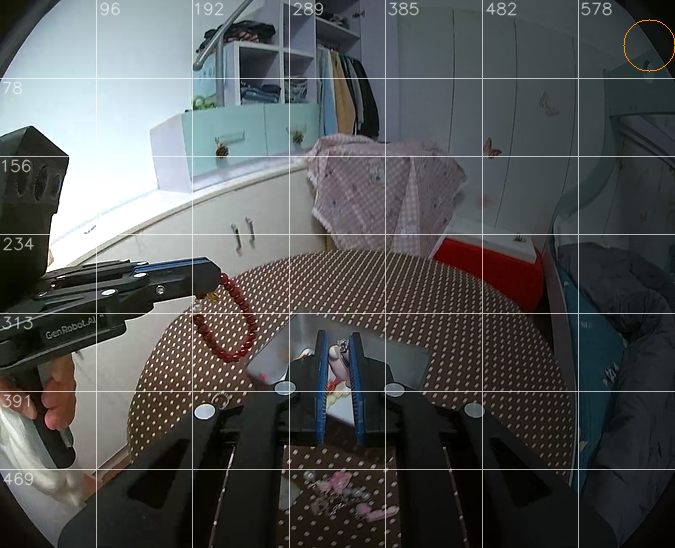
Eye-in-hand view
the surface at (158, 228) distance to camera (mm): 623
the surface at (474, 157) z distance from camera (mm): 1311
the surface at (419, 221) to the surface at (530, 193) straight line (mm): 914
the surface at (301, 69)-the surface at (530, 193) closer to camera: surface at (301, 69)
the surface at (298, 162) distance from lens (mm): 1080
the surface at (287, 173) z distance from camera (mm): 997
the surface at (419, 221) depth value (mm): 988
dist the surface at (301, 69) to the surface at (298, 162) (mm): 549
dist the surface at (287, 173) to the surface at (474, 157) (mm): 1127
